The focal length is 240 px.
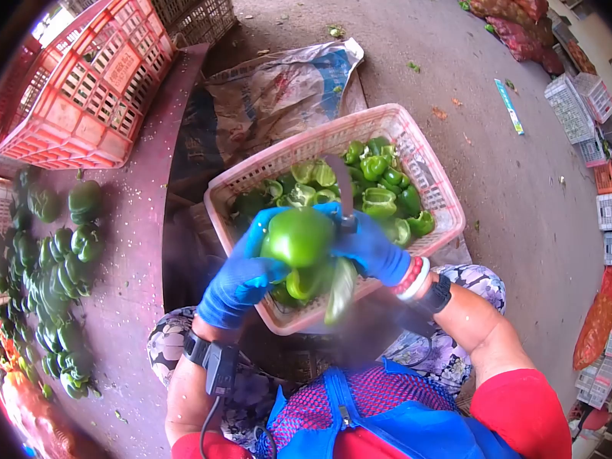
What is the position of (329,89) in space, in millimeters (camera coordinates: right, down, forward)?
(80, -529, 776)

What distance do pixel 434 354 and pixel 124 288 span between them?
23.81 inches

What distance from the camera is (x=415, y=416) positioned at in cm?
15.4

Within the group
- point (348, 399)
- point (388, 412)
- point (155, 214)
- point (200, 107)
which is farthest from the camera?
point (200, 107)

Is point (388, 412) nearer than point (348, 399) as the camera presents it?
Yes

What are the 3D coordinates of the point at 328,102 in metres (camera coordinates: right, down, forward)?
(0.076, -0.464, 0.770)

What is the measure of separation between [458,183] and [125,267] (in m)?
1.09

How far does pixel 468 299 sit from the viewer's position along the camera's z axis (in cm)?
25.5

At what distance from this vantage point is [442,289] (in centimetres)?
27.4

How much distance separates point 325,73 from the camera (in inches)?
30.87

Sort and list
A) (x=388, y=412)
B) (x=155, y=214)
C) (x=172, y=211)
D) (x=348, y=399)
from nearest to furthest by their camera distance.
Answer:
(x=388, y=412), (x=348, y=399), (x=155, y=214), (x=172, y=211)

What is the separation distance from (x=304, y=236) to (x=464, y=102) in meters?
1.16

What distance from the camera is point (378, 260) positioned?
287 millimetres

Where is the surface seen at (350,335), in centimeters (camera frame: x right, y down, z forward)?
(14.8, 35.2, 72.2)

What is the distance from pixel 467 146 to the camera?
2.631 ft

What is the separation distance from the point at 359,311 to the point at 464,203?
59.6cm

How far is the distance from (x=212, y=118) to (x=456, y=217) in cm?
82.2

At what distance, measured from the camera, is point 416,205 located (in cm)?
58.9

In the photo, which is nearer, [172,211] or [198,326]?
[198,326]

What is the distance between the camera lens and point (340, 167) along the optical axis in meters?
0.27

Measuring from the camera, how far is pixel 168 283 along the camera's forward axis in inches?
25.53

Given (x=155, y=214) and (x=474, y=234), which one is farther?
(x=474, y=234)

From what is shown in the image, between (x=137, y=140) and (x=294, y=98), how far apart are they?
22.41 inches
